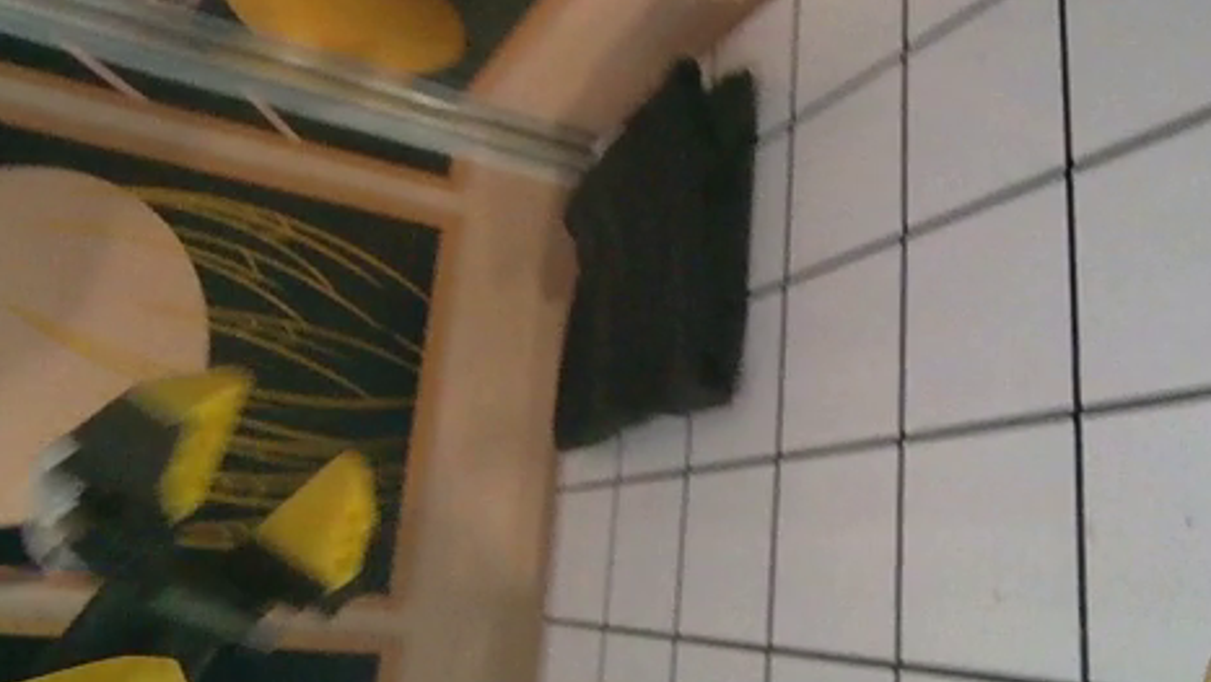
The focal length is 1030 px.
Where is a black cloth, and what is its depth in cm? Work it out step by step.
Pixel: (657, 219)
Edge pixels: (647, 418), (666, 76)
Span in the image = sqrt((666 - 647)**2 + (418 - 76)**2) = 343 px
Real span ~ 22.1 cm
Depth = focal length * real span / span in the image = 1030 * 22.1 / 343 = 66.4 cm
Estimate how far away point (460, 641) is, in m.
0.809
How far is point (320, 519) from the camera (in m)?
0.499
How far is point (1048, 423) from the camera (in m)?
0.399
